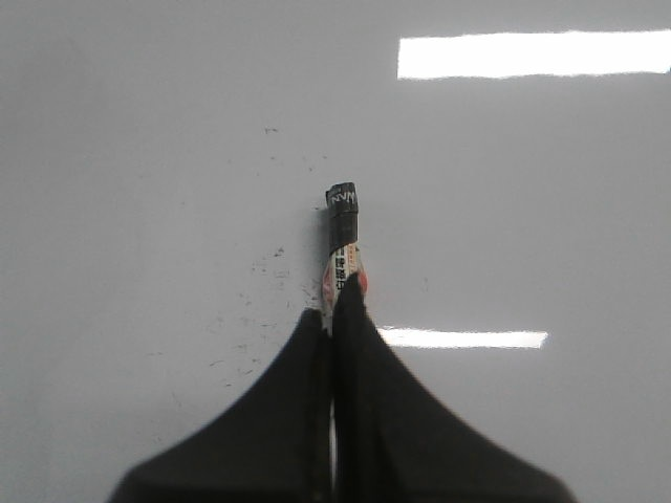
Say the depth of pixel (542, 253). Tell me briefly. 35.4 cm or so.
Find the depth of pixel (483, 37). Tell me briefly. Its depth is about 39.7 cm.
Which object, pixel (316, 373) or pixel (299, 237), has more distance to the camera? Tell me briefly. Probably pixel (299, 237).
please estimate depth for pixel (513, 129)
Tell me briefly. Roughly 37.7 cm.
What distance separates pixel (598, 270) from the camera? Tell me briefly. Maybe 35.1 cm.
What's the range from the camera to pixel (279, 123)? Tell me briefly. 37.9 cm from the camera.
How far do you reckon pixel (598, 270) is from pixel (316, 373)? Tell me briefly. Somewhere around 31.2 cm.
